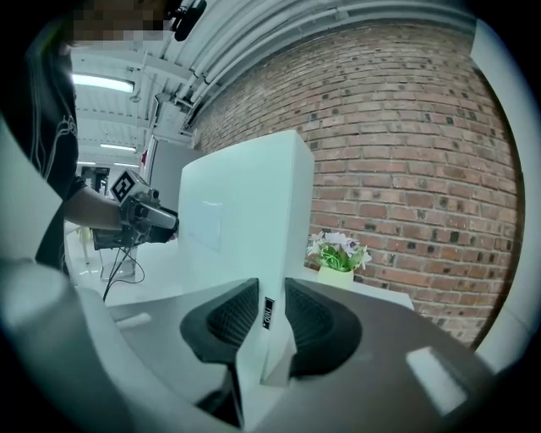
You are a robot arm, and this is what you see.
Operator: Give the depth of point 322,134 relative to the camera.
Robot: The distance from the camera to point 322,134 is 21.1 inches.
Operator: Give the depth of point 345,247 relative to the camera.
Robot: The distance from the camera to point 345,247 is 14.3 inches.
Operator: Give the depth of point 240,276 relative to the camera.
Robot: The distance from the camera to point 240,276 is 4.8 inches.
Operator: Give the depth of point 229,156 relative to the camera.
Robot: The distance from the camera to point 229,156 is 5.2 inches.
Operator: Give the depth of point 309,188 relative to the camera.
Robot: The distance from the camera to point 309,188 is 5.0 inches.
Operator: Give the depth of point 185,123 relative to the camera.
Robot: The distance from the camera to point 185,123 is 73.6 inches.
